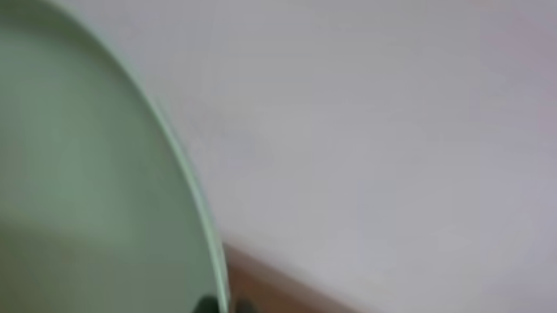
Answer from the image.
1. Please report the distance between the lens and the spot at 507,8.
roughly 0.362 m
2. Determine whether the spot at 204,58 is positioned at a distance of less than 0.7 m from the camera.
yes
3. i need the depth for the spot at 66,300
roughly 0.113 m
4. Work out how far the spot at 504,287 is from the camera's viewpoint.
roughly 0.506 m
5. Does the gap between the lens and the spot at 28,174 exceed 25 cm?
no
